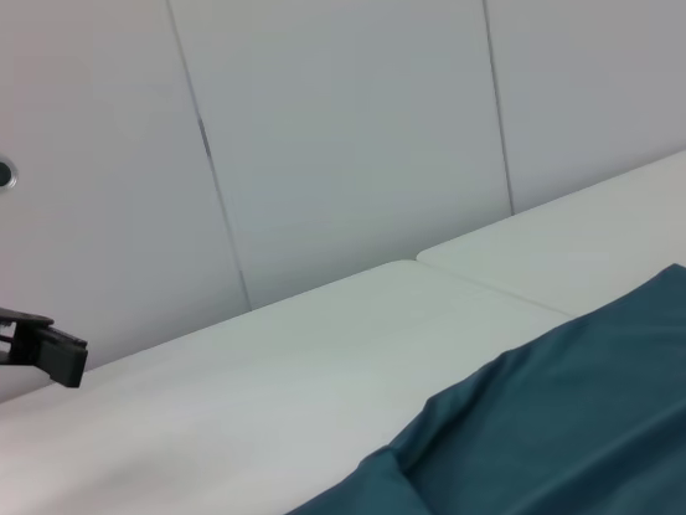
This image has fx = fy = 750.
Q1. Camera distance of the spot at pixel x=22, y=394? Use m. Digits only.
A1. 0.821

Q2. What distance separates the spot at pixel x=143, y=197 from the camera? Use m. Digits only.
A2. 0.874

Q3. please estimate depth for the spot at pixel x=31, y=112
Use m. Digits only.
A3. 0.808

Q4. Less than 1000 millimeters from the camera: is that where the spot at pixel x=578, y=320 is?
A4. yes

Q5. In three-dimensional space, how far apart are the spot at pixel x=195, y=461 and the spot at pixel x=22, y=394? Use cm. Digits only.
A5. 32.6

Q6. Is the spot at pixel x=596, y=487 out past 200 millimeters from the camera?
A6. yes

